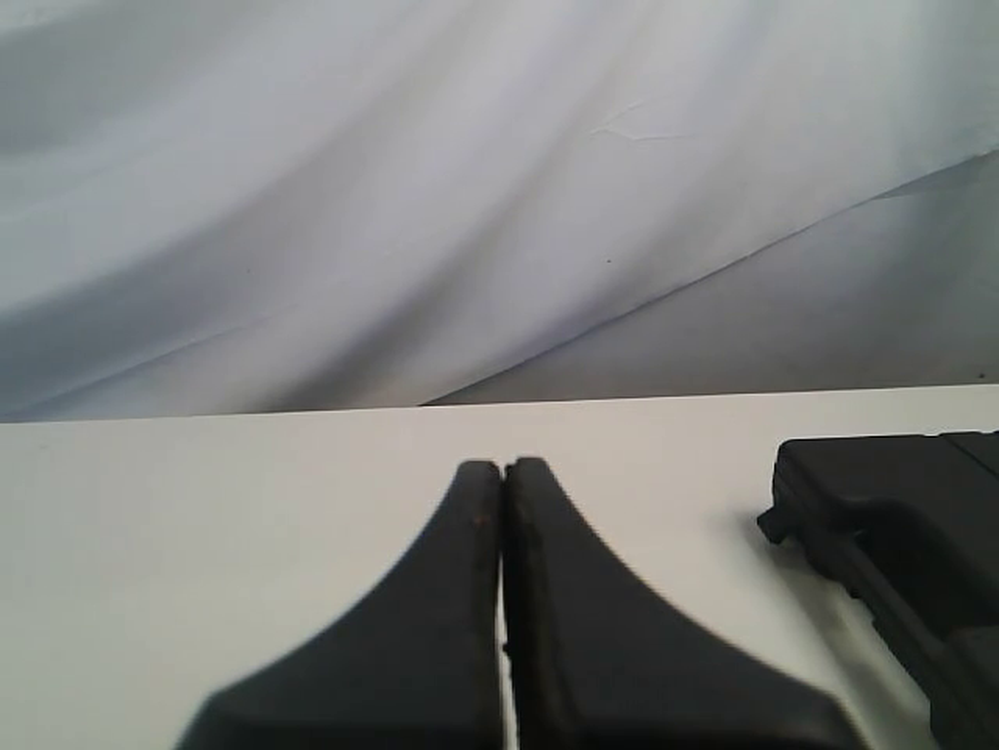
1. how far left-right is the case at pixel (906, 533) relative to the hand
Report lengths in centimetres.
22.8 right
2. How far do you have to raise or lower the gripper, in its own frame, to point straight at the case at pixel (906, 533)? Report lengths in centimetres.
18.3 down
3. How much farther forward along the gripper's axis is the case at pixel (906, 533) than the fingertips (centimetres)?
27.0
